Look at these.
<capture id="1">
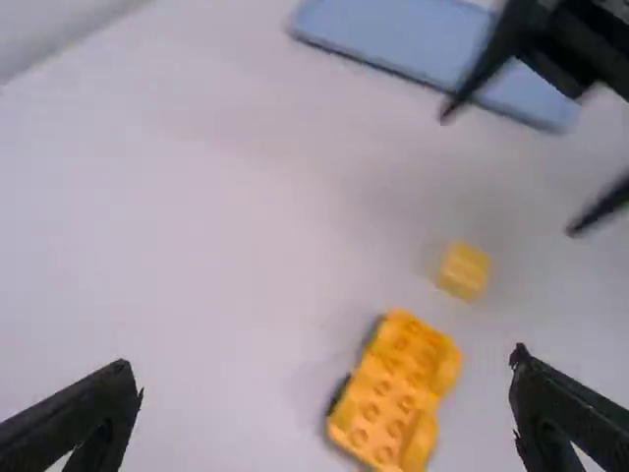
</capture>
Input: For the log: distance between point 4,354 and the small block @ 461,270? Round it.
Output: ~31 centimetres.
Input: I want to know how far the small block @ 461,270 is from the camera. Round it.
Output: ~30 centimetres.
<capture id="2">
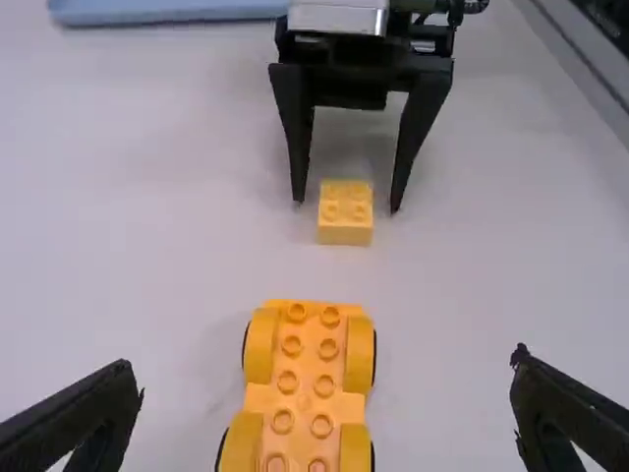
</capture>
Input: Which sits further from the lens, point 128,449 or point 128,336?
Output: Point 128,336.
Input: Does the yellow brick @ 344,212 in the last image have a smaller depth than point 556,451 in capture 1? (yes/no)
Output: No.
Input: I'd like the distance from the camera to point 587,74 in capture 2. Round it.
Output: ~33 centimetres.
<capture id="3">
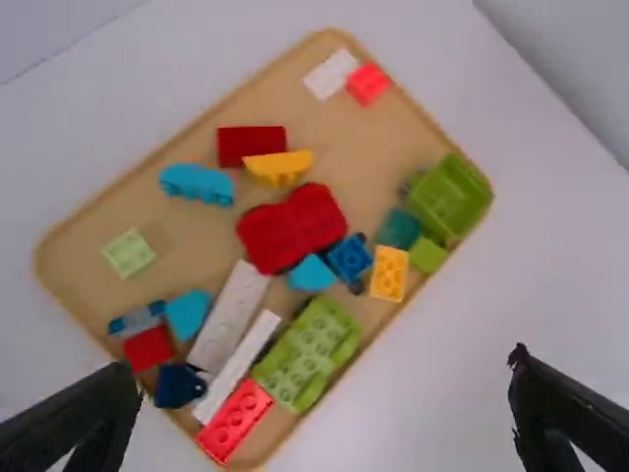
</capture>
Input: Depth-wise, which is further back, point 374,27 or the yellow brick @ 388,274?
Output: Point 374,27.
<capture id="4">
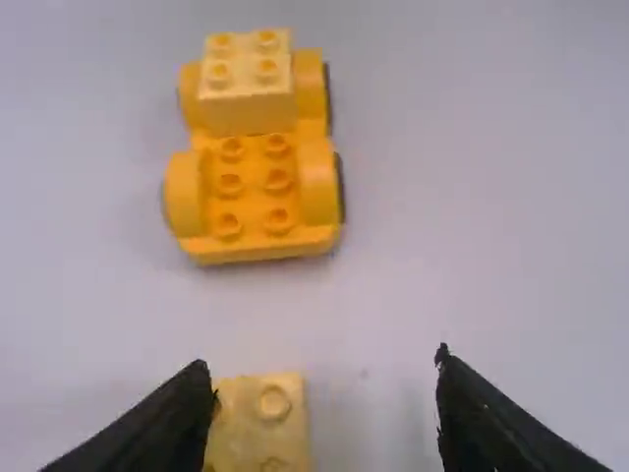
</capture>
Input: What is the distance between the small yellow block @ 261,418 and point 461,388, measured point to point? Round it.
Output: ~5 centimetres.
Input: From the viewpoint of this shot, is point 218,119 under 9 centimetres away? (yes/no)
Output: No.
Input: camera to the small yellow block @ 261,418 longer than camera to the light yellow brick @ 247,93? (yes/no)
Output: No.
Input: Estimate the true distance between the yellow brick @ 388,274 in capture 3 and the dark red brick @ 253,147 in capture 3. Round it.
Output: ~17 centimetres.
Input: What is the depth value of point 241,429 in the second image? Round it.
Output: ~15 centimetres.
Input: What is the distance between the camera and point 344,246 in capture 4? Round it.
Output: ~14 centimetres.
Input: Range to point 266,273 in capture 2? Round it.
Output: ~22 centimetres.
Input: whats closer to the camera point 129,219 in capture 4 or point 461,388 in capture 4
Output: Point 461,388 in capture 4.
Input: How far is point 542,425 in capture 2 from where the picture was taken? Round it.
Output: ~8 centimetres.
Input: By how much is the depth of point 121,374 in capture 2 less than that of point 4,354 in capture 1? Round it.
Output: 14 centimetres.
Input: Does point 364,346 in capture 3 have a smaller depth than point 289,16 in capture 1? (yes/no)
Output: Yes.
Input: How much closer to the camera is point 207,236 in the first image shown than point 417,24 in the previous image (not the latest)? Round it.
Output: 15 centimetres.
